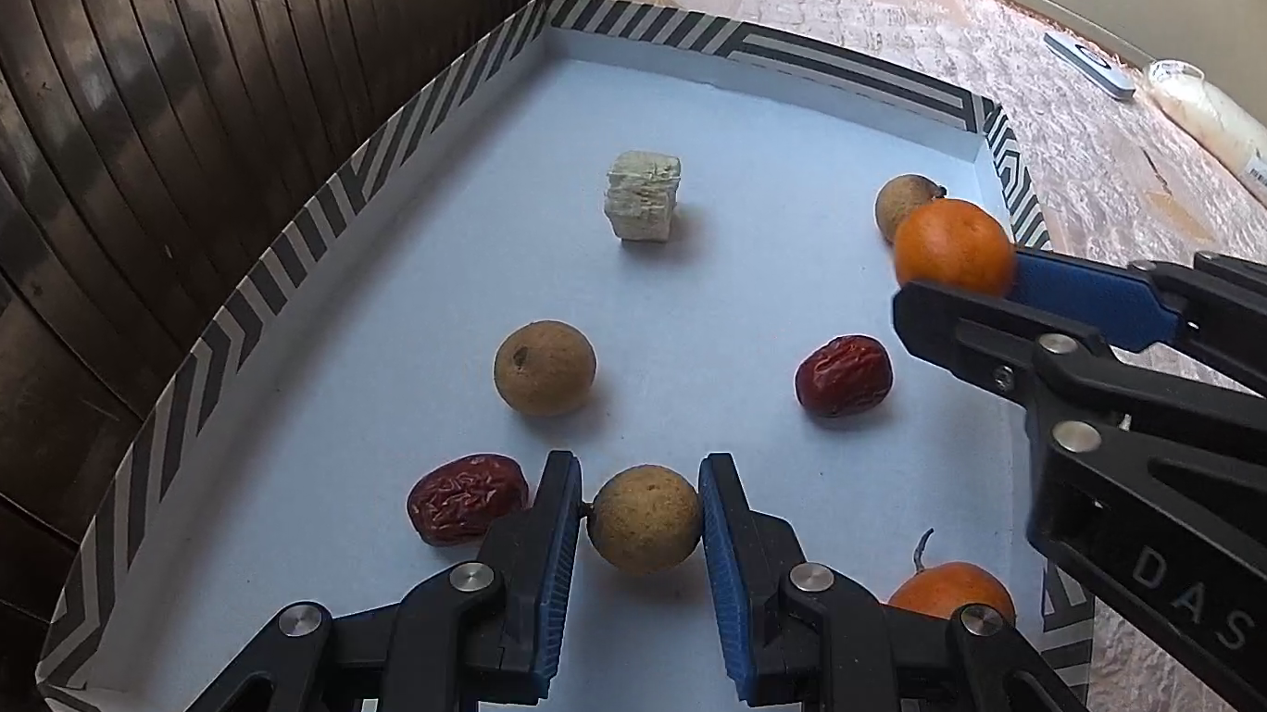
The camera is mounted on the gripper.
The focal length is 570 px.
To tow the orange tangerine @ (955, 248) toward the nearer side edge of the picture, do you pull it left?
no
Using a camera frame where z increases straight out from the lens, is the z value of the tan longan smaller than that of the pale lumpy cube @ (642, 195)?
yes
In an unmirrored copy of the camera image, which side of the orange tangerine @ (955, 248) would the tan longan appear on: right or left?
left
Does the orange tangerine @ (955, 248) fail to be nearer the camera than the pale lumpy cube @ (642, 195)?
no
